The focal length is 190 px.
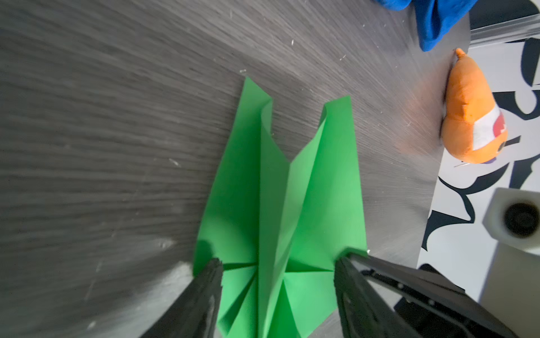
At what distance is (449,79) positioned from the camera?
0.403 meters

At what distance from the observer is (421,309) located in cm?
12.0

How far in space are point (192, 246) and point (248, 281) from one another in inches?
1.48

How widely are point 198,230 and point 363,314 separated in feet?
0.269

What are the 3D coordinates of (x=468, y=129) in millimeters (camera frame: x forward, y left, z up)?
(379, -387, 61)

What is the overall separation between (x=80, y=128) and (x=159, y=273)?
0.225 feet

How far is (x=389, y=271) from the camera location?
113 mm

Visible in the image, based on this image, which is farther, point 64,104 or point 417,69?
point 417,69

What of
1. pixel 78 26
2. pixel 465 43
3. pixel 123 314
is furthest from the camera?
pixel 465 43

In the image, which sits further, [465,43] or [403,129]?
[465,43]

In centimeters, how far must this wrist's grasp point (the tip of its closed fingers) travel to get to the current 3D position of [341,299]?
3.2

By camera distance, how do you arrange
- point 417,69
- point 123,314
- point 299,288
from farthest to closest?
1. point 417,69
2. point 299,288
3. point 123,314

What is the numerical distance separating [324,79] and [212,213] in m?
0.120

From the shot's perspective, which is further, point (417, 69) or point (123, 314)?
point (417, 69)

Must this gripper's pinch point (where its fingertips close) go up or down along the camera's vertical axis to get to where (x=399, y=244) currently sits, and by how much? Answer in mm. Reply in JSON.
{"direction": "down", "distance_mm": 102}

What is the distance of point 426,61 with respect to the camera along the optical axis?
11.68 inches

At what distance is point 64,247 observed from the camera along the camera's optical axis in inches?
2.75

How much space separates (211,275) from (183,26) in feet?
0.331

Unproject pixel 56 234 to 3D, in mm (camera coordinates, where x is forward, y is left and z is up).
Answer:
(68, 79, -24)

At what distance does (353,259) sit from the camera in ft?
0.380

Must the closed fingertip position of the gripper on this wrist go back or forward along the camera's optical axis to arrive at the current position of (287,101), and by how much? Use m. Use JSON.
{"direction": "forward", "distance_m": 0.033}

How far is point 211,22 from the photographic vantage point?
0.089 metres

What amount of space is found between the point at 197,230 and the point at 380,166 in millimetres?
230

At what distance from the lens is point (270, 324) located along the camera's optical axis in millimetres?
109

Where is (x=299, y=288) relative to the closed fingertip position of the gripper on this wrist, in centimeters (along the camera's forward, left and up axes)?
(2.6, -1.5, -2.4)

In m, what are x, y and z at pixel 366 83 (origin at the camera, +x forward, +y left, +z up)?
(0.188, -0.089, 0.073)

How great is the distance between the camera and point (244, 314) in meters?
0.109
